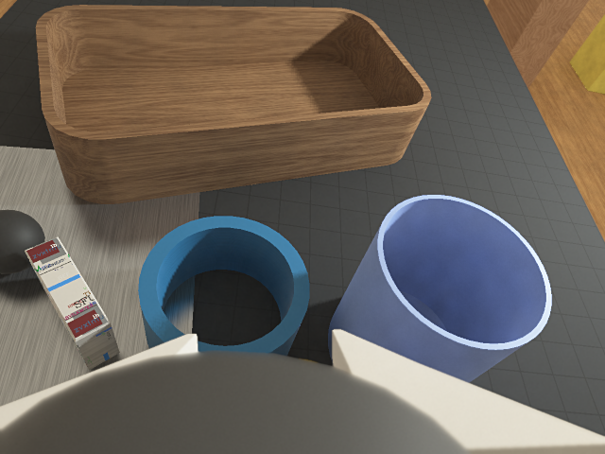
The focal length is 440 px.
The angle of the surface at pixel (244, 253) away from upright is 0°.
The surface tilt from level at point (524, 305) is 90°.
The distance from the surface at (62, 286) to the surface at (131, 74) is 245 mm.
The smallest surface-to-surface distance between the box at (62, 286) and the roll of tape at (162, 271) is 16 mm.
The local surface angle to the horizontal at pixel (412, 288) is 89°.
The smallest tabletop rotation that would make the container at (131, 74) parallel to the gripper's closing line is 19°.
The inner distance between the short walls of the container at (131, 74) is 287 mm.
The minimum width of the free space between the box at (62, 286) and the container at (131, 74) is 59 mm.
